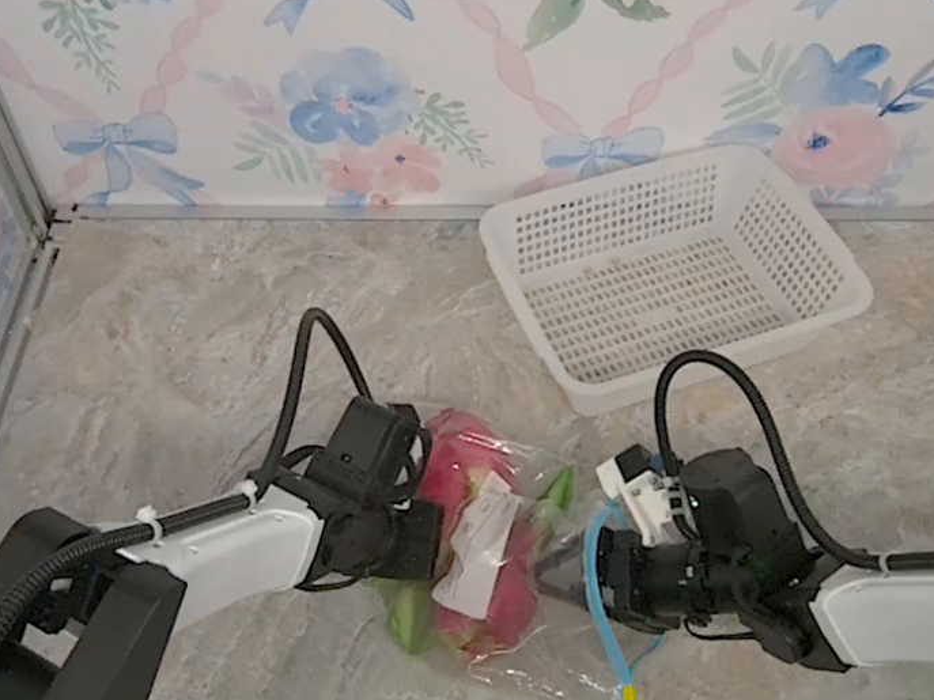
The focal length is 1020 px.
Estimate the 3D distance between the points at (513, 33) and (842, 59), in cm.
36.3
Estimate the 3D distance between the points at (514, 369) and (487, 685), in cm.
35.6
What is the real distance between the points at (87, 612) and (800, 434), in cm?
74.3
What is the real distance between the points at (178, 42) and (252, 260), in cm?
25.4
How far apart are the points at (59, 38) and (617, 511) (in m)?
0.757
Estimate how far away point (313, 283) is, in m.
1.158
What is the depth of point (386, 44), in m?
1.083
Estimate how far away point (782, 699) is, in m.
0.870
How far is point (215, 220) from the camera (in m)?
1.215
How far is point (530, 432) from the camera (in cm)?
103.6
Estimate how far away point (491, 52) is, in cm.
109.0
